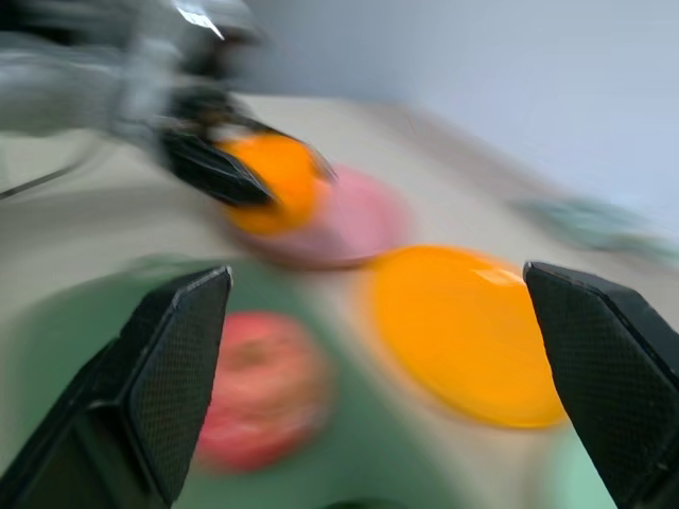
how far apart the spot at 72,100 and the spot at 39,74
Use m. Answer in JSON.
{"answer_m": 0.020}
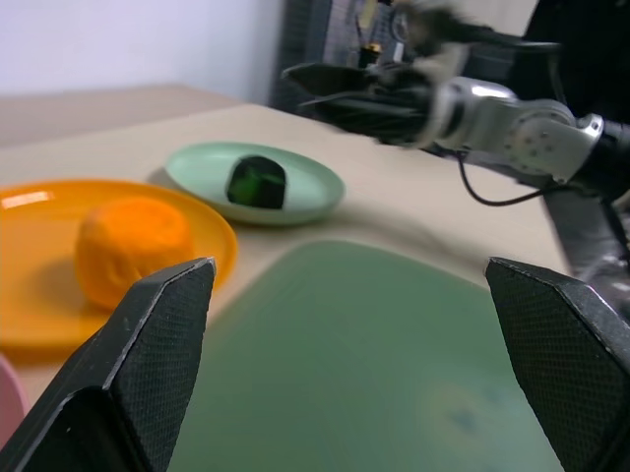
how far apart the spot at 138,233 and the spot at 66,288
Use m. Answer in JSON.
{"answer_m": 0.063}
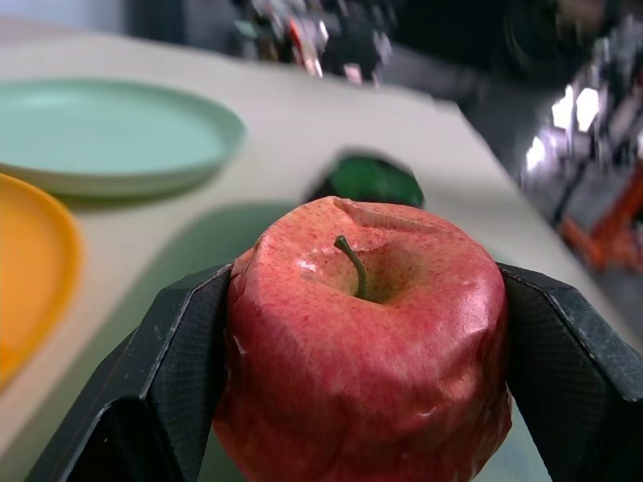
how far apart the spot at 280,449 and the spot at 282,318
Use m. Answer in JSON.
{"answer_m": 0.022}
